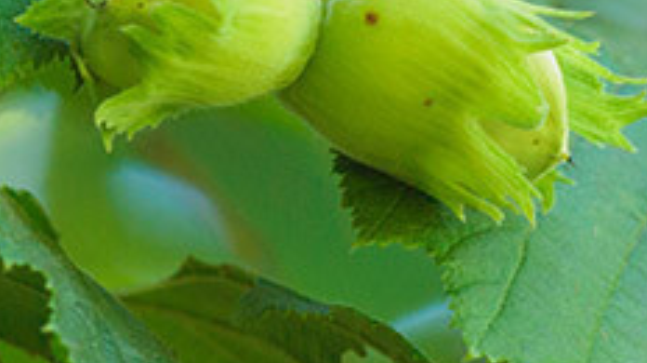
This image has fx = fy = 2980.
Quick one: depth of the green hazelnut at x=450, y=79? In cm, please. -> 24.7 centimeters
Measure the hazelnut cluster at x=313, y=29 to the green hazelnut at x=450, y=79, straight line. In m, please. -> 0.013 meters
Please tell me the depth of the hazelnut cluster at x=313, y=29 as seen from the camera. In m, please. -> 0.252 meters
